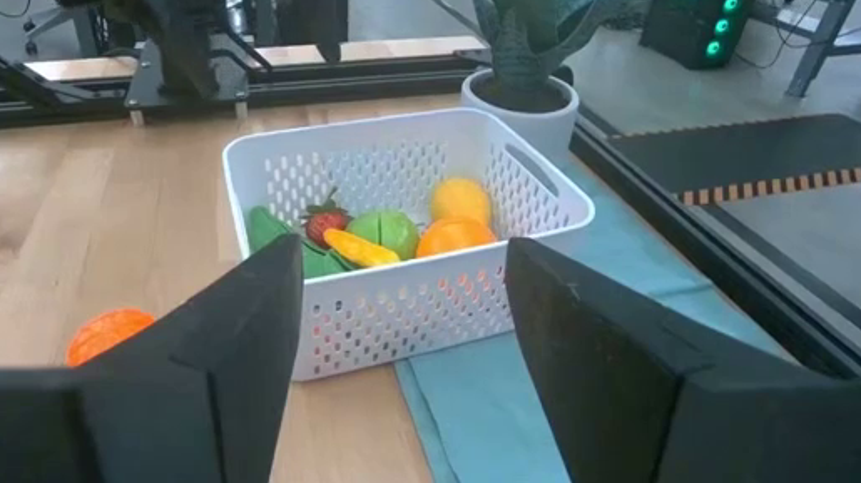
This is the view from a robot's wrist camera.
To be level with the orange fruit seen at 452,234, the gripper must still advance 21 centimeters.
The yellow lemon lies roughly 29 centimeters from the fingertips.
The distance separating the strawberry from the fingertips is 27 centimeters.
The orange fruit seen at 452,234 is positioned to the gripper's right.
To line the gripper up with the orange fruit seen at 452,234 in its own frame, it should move 5 centimeters to the right and 9 centimeters down.
